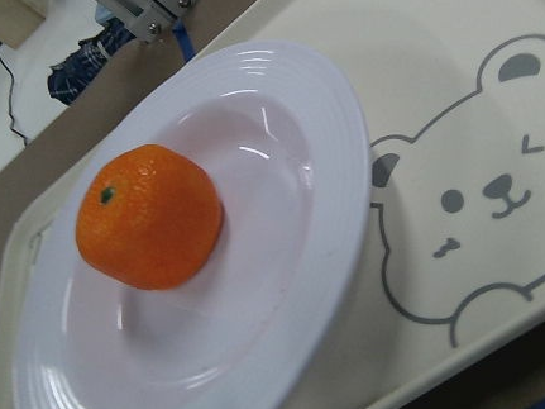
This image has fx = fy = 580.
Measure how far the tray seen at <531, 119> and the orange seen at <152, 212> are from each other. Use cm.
16.0

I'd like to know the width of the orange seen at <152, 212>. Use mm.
62

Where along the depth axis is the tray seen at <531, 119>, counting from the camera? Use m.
0.225

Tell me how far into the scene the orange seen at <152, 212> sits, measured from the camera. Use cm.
25.2

